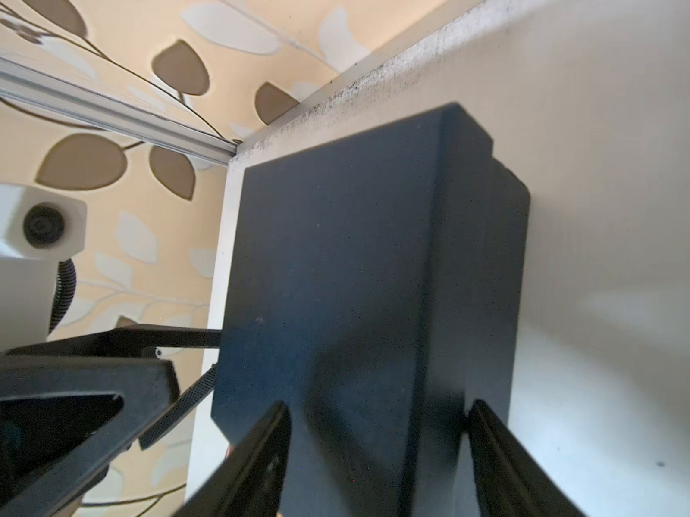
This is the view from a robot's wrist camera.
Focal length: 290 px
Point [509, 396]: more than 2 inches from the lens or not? yes
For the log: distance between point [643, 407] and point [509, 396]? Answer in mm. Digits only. 43
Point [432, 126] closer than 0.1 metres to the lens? yes
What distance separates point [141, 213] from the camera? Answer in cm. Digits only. 48.5
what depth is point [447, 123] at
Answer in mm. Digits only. 70
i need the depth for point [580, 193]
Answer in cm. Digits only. 10.6
